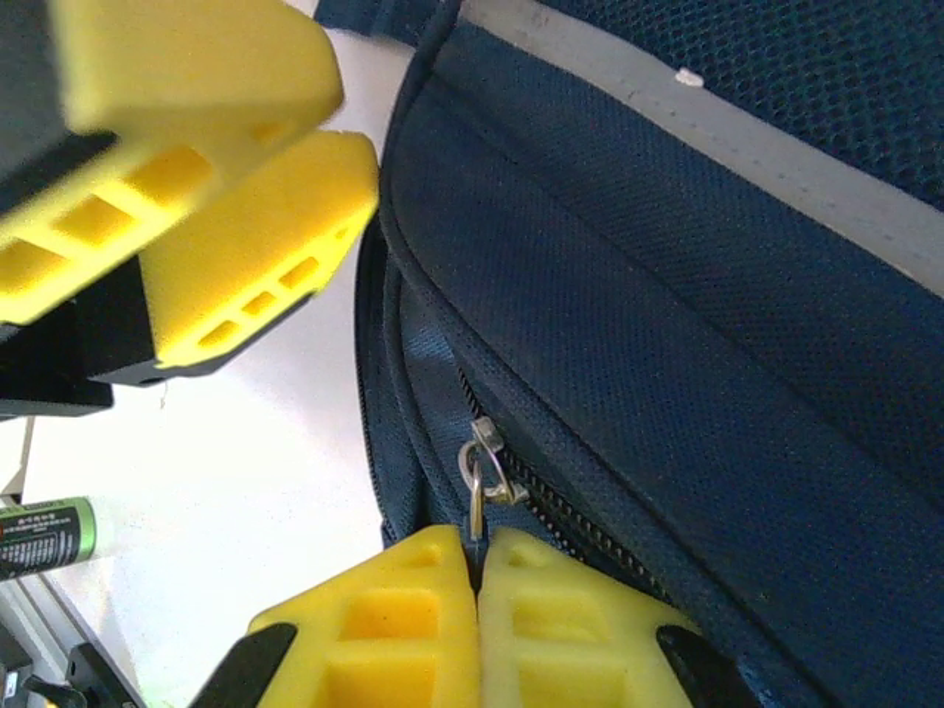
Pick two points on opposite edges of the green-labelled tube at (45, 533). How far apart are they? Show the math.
Physical size ~ 4.9 cm
Edge pixels: (42, 503), (50, 570)
Size in the image = sqrt((50 - 42)**2 + (570 - 503)**2) = 67 px
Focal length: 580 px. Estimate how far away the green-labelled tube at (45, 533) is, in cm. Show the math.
Distance = focal length * physical size / size in the image = 580 * 4.9 / 67 = 42.4 cm
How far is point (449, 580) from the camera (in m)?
0.074
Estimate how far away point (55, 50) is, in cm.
6.6
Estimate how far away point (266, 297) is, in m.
0.132
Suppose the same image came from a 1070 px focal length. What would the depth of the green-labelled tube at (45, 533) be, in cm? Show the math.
Distance = focal length * physical size / size in the image = 1070 * 4.9 / 67 = 78.3 cm
